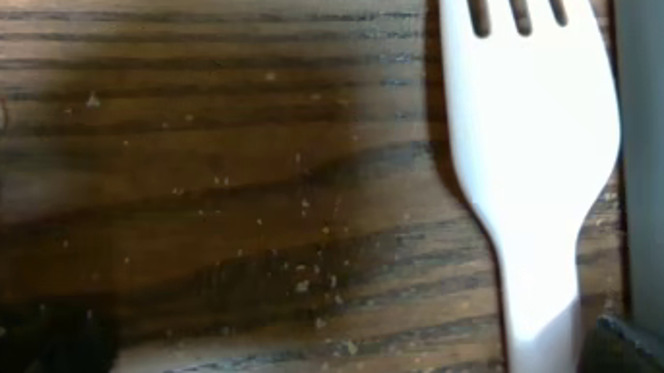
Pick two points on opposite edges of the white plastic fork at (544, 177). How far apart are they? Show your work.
True size ≈ 2.5 cm
Endpoints: (458, 185), (611, 172)
Size in the image = √((611 − 458)² + (185 − 172)²) = 154 px
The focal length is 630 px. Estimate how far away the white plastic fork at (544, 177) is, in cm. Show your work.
Depth = focal length × true size ÷ size in the image = 630 × 2.5 ÷ 154 = 10.2 cm
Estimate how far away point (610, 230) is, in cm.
10.4
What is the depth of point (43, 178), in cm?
9.5
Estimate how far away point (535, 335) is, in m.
0.103
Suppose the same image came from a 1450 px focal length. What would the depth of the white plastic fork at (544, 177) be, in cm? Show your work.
Depth = focal length × true size ÷ size in the image = 1450 × 2.5 ÷ 154 = 23.5 cm
